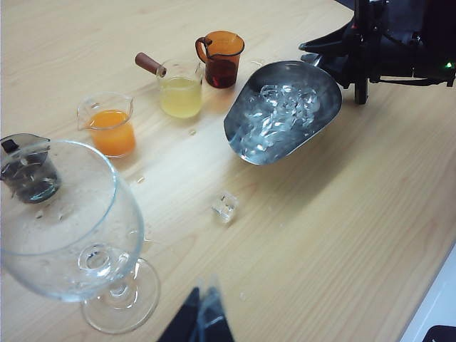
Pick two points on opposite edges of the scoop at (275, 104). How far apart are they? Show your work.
True span ≈ 11.0 cm
Edge pixels: (251, 74), (305, 142)
Apparent span = sqrt((305 - 251)^2 + (142 - 74)^2) = 87 px
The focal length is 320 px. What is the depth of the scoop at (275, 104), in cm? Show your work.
Distance from the camera = focal length * true span / apparent span = 320 * 11.0 / 87 = 40.5 cm
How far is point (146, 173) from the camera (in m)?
0.401
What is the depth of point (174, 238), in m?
0.358
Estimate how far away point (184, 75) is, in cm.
45.7
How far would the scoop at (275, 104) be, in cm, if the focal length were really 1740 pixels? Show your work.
Distance from the camera = focal length * true span / apparent span = 1740 * 11.0 / 87 = 220.0 cm
